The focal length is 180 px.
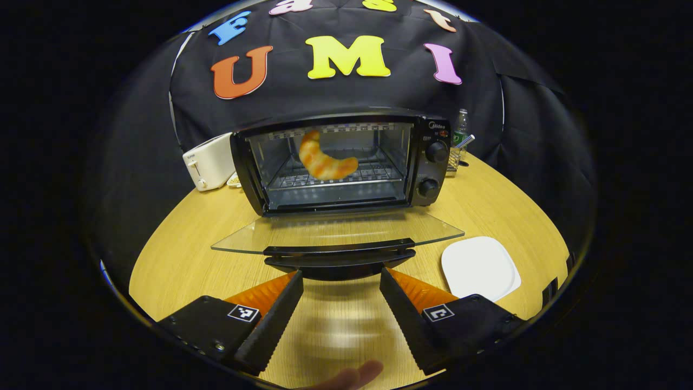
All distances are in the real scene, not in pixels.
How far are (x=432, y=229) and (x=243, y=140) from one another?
329mm

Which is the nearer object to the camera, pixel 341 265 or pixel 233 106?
pixel 341 265

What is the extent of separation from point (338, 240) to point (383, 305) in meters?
0.129

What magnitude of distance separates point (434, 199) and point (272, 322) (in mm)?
297

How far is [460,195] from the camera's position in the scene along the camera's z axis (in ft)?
1.078

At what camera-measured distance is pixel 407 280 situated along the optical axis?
0.114m

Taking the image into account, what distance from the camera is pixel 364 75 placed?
478 millimetres

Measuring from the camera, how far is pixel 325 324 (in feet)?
0.474

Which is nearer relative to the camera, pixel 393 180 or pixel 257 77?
pixel 393 180

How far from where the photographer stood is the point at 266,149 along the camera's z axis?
10.61 inches

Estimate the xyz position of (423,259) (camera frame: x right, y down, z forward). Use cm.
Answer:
(11.2, 9.8, 21.1)

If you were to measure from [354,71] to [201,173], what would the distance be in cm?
63.7

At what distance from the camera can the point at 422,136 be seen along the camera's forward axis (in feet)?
0.683

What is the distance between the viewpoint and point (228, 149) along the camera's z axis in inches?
17.69

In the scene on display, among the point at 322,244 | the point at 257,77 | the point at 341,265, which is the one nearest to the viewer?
the point at 341,265

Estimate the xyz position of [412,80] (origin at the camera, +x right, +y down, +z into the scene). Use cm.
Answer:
(26.9, -52.0, 48.2)

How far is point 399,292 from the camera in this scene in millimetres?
99

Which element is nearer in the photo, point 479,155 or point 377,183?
point 377,183

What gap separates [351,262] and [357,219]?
165 mm

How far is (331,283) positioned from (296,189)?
18.5cm

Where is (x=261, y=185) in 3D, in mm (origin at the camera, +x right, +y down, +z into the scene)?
(-132, -23, 256)

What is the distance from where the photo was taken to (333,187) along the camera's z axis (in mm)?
301

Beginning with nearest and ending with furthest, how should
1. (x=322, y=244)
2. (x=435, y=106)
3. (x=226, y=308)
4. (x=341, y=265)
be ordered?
(x=226, y=308) → (x=341, y=265) → (x=322, y=244) → (x=435, y=106)
